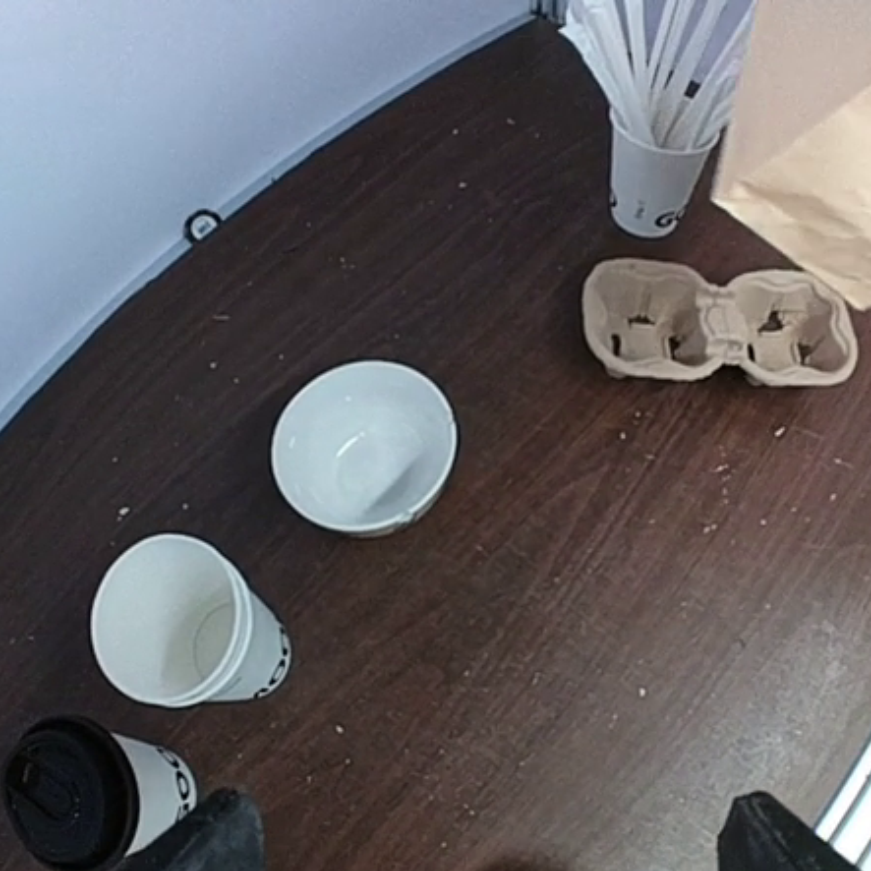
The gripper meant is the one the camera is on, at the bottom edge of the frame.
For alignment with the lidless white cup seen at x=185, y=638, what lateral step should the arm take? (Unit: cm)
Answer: 18.8 cm to the left
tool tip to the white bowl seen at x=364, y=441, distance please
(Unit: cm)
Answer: approx. 38.1 cm
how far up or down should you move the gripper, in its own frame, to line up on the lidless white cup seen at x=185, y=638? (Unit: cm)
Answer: 14.8 cm down
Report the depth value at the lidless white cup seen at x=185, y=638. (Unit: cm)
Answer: approx. 37.2 cm
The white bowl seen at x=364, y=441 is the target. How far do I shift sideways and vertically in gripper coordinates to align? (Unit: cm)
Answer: 8.9 cm to the left and 6.8 cm down
